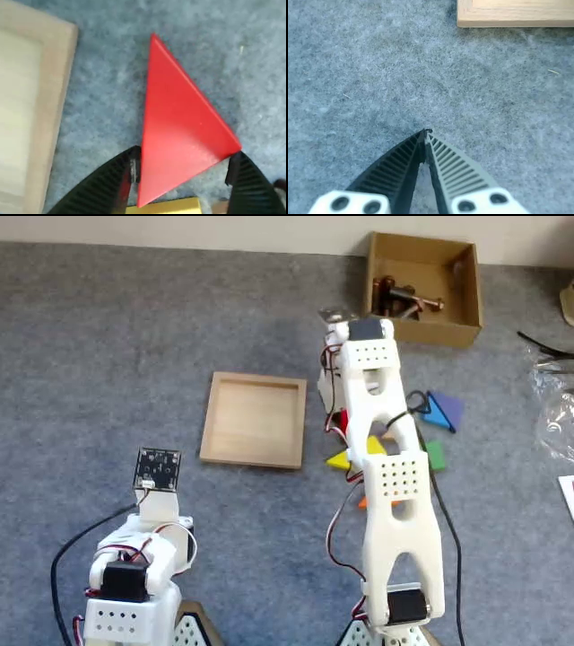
| range to the red triangle at (180, 125) (cm) | 10.4 |
| estimated 3D distance, the red triangle at (180, 125) to the spot at (159, 45) (cm) | 3.7 |
| farther one between the spot at (159, 45) and the spot at (94, 142) | spot at (94, 142) |
